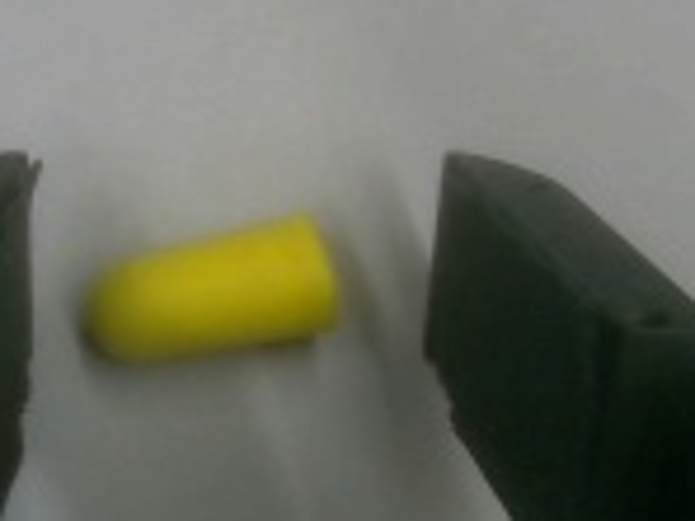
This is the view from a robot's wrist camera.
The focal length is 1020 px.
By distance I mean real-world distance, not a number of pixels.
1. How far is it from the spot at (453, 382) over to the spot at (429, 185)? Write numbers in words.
thirty-one millimetres
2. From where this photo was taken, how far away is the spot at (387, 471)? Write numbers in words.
one hundred fourteen millimetres
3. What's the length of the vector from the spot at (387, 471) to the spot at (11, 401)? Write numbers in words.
forty-six millimetres
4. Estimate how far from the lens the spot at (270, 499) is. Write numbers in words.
one hundred ten millimetres
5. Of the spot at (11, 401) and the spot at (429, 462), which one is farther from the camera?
the spot at (429, 462)
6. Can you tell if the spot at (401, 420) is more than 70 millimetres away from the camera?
yes
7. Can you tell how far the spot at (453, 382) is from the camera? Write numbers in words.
ninety-five millimetres
